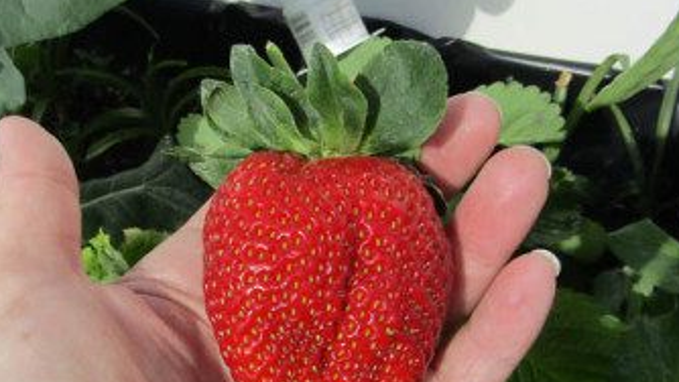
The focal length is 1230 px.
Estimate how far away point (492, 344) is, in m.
0.307
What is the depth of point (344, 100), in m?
0.256
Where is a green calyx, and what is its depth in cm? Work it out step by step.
Position in the image: (318, 106)
Opposite edges: (179, 131), (446, 84)
Size in pixels = sqrt((446 - 179)^2 + (131 - 84)^2) = 271 px
Actual size: about 5.8 cm
Depth = focal length * actual size / size in pixels = 1230 * 5.8 / 271 = 26.3 cm
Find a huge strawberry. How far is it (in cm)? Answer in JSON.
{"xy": [326, 234], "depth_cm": 25.4}
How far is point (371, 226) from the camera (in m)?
0.257
